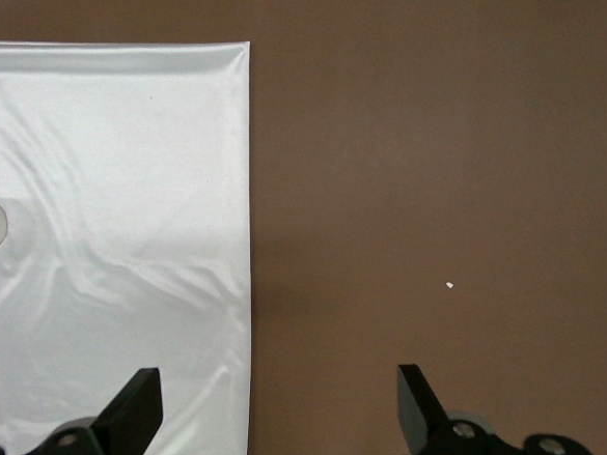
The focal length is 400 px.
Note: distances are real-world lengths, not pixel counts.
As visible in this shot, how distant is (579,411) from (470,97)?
0.51 meters

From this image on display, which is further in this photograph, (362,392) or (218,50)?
(362,392)

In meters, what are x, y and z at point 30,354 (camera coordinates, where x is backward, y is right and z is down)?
(-0.648, -0.441, 0.206)

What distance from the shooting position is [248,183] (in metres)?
0.60

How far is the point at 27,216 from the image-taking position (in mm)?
625

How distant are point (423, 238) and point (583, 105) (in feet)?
0.97

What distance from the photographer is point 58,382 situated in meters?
0.65

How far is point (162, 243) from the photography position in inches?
24.36

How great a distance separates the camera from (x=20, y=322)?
2.110 ft

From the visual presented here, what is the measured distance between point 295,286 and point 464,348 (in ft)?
0.90

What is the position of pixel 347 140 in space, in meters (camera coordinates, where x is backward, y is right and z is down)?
(-0.589, 0.064, -0.128)

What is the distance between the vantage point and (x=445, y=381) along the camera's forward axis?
2.020 feet

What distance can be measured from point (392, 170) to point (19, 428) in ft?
2.41

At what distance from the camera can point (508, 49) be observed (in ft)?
1.85

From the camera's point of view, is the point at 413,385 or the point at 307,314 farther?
the point at 307,314

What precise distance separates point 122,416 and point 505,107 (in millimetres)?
613

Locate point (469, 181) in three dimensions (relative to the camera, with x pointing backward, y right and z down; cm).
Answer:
(-58.4, 24.3, -6.7)

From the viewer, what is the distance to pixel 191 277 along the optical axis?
0.62m

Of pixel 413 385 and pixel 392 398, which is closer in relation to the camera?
pixel 413 385

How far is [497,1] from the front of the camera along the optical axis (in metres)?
0.56

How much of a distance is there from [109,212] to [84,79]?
204 mm
